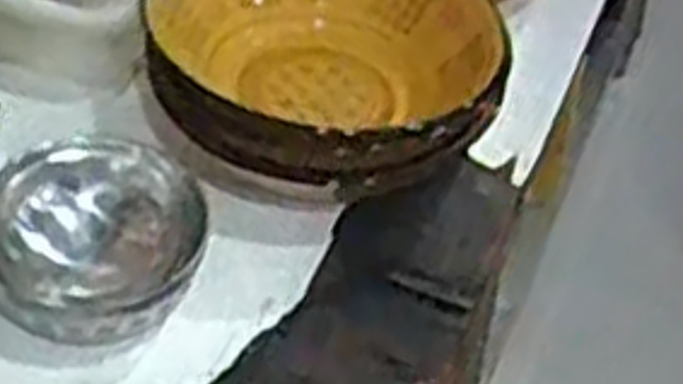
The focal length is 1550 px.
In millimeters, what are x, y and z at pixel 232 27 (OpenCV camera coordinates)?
(-61, -93, 881)

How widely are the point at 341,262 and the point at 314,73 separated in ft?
0.411

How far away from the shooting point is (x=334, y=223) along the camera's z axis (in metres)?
0.849

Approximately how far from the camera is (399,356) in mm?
796

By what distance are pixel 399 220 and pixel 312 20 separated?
13.3 cm

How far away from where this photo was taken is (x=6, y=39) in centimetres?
89.8

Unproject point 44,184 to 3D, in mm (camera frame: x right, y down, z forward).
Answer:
(-152, -4, 796)

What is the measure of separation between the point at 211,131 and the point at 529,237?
88.9 cm

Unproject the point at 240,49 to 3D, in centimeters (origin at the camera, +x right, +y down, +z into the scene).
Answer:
(-5.7, -8.0, 87.2)

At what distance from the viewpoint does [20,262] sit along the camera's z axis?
770mm

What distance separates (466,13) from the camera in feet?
2.843

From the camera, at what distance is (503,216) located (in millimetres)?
878

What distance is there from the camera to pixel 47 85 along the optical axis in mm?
908

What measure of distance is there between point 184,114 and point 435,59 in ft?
0.504

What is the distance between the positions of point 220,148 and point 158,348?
108 millimetres

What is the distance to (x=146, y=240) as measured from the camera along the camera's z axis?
788 mm

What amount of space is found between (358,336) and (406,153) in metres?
0.102

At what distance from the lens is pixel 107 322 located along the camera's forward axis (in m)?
0.759
